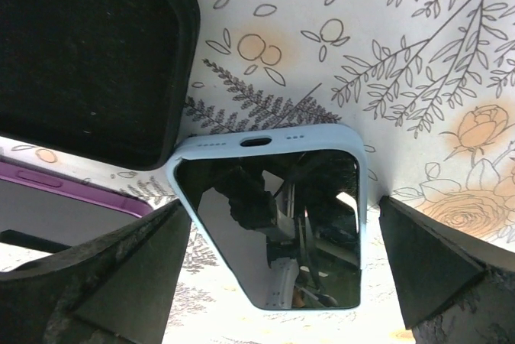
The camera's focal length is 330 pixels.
required lateral move for the white phone at [253, 180] ... Left
